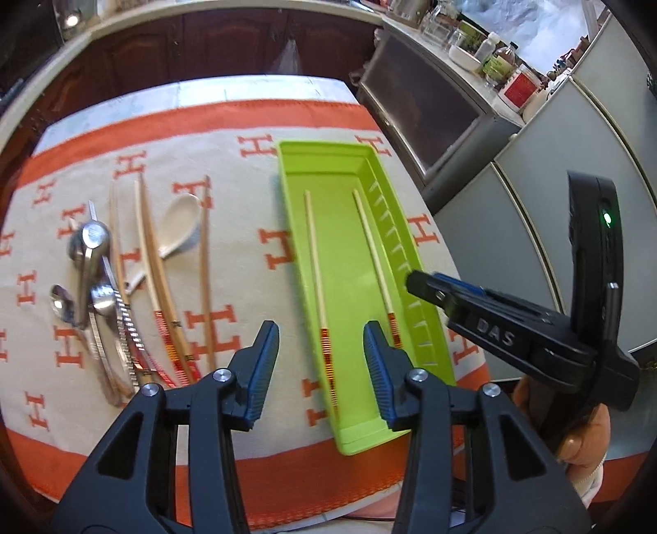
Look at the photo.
* **distant one of the point at (382, 438), the point at (352, 366):** the point at (352, 366)
* **farther item, the point at (371, 87) vs the point at (393, 248):** the point at (371, 87)
* **more distant: the point at (407, 152) or the point at (158, 335):** the point at (407, 152)
* **distance camera to the point at (260, 237):** 24.8 cm
* **the point at (407, 152) distance from the point at (352, 366):** 72.2 cm
